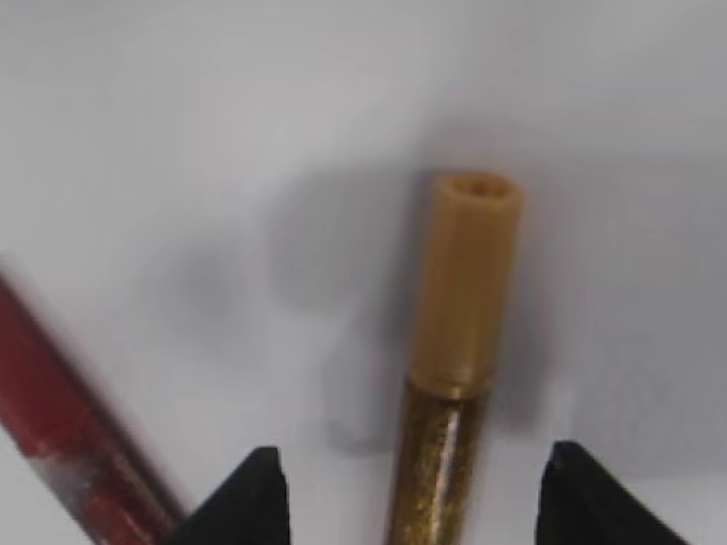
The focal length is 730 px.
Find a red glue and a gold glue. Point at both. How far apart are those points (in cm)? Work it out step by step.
Red glue: pixel (53, 415), depth ≈ 13.2 cm
Gold glue: pixel (450, 431), depth ≈ 11.7 cm
Offset in the image plane ≈ 7.0 cm
Depth offset = 13.2 - 11.7 = 1.5 cm
Straight-line distance = √(offset in the image plane² + depth offset²) = √(7.0² + 1.5²) = 7.2 cm
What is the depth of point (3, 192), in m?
0.125
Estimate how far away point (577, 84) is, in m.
0.101
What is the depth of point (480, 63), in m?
0.102
